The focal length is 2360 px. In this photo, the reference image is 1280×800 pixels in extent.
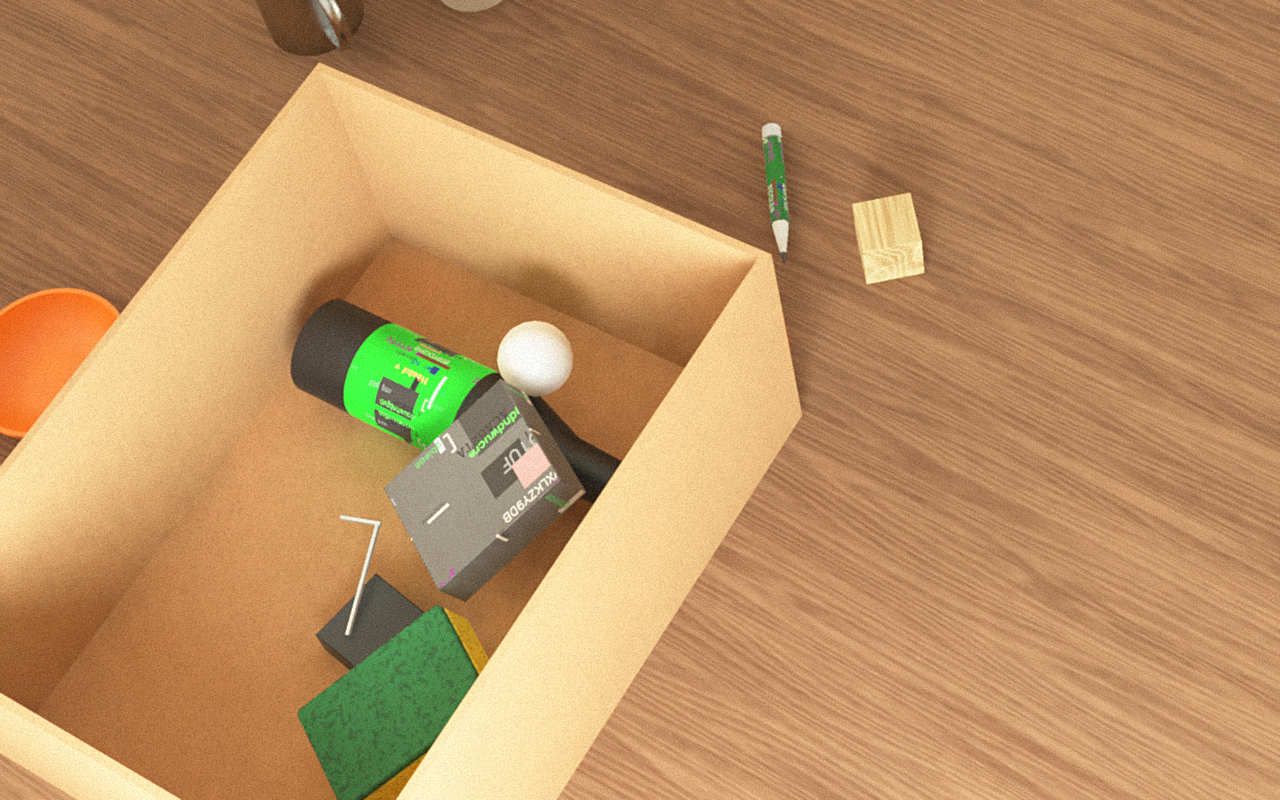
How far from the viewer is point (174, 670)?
1354 mm

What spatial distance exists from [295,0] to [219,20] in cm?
10.0

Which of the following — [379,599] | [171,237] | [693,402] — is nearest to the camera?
[693,402]

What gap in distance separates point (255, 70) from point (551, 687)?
56.0 centimetres

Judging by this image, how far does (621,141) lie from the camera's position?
1.499m

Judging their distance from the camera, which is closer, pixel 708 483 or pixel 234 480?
pixel 708 483

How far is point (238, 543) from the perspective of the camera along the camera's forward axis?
1.390m

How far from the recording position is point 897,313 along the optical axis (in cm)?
140.3

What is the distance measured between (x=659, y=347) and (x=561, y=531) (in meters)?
0.127

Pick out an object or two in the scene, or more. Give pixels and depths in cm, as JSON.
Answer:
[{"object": "marker", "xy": [776, 185], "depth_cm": 144.9}, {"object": "bowl", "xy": [45, 350], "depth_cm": 148.1}]

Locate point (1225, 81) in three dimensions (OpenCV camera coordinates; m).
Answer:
(0.360, -0.196, 1.451)

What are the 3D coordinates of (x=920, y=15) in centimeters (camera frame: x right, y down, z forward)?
(18.0, -24.7, 151.3)

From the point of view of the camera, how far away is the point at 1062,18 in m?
1.494

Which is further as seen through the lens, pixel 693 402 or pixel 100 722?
pixel 100 722

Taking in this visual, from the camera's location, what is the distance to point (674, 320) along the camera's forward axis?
1.355m

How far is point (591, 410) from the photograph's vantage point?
1398 mm

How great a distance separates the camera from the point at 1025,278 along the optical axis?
1.402 metres

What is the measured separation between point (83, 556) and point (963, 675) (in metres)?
0.496
